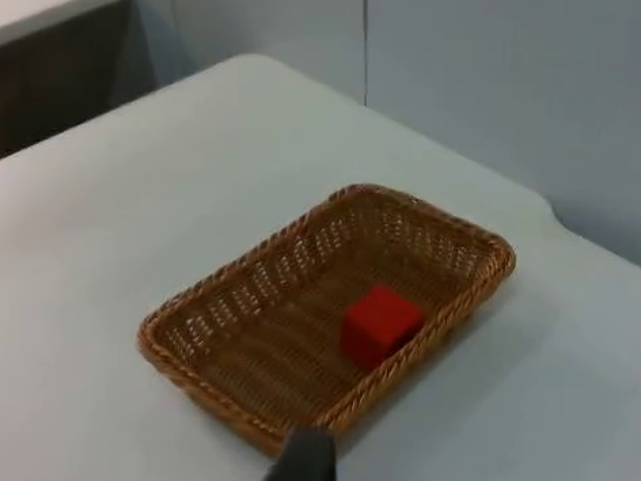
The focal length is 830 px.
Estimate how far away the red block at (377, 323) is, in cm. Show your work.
True span ≈ 6.9 cm
Edges: (345, 353), (406, 299)
Span in pixels = sqrt((406 - 345)^2 + (353 - 299)^2) = 81 px
Depth = focal length * true span / span in pixels = 830 * 6.9 / 81 = 70.7 cm
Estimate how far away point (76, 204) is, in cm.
86.8
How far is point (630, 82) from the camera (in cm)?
73.1
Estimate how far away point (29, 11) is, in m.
1.199
